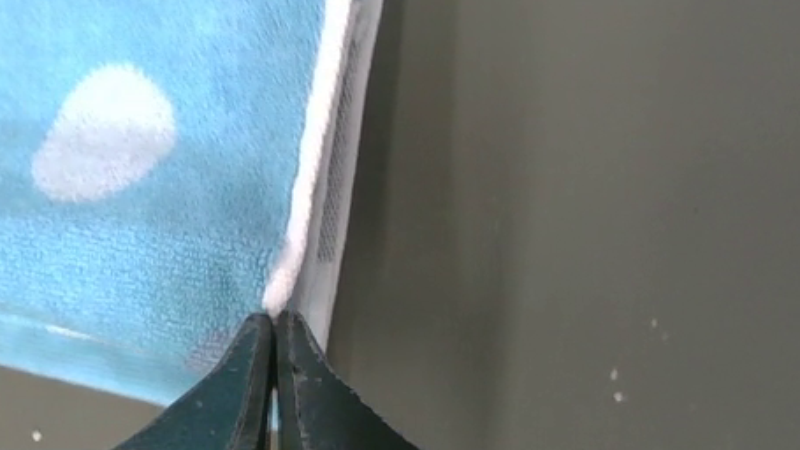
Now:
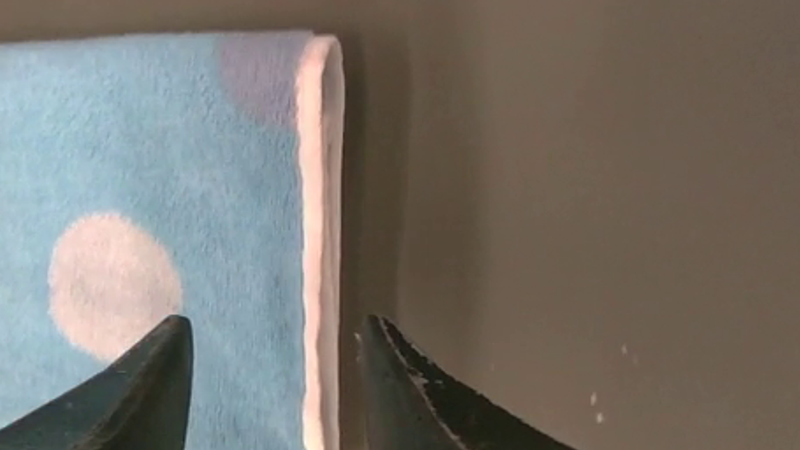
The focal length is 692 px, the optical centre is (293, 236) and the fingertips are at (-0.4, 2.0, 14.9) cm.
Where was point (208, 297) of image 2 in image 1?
[200, 152]
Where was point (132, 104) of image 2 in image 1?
out of view
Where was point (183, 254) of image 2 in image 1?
[187, 107]
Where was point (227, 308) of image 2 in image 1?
[217, 162]
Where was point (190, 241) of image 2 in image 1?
[196, 94]
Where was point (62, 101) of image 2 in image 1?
out of view
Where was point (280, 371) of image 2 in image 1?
[256, 224]
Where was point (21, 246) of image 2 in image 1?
[33, 102]
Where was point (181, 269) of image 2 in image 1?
[182, 124]
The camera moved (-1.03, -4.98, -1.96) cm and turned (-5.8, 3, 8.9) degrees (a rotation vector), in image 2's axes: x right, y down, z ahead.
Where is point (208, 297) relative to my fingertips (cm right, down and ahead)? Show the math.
Same point in image 1: (200, 152)
Lens distortion: small
With the camera's turn undone = (200, 152) rotated by (5.8, -3, -8.9) degrees = (143, 98)
Parallax in y = 98 − 297 = -199 px
Pixels from centre = 98 − 236 = -138 px
Depth = (focal length × move down − pixels from centre × move ahead) / parallax = (692 × (-4.98) − (-138) × (-1.96)) / (-199) = (-3446.16 − 270.48) / (-199) = -3716.64 / (-199) = 18.7 cm
Right of the camera = (x − centre x) × depth / focal length = (208 − 293) × 18.7 / 692 = -2.3 cm
Down from the camera = (y − centre y) × depth / focal length = (297 − 236) × 18.7 / 692 = 1.6 cm
Offset = (right, down, depth) − fingertips = (-2.3, 1.6, 18.7) − (-0.4, 2.0, 14.9) = (-1.9, -0.4, 3.8) cm
If I closed now, would that point be between the fingertips? no
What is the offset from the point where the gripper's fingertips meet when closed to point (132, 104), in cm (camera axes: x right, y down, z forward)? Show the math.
Same point in image 1: out of view, so can't triangulate
Depth ≈ 19.0 cm
Right of the camera = (x − centre x) × depth / focal length = (132 − 293) × 19.0 / 692 = -4.4 cm
Down from the camera = (y − centre y) × depth / focal length = (104 − 236) × 19.0 / 692 = -3.6 cm
Offset = (right, down, depth) − fingertips = (-4.4, -3.6, 19.0) − (-0.4, 2.0, 14.9) = (-4.0, -5.6, 4.1) cm
If I closed now, would that point be between the fingertips? no
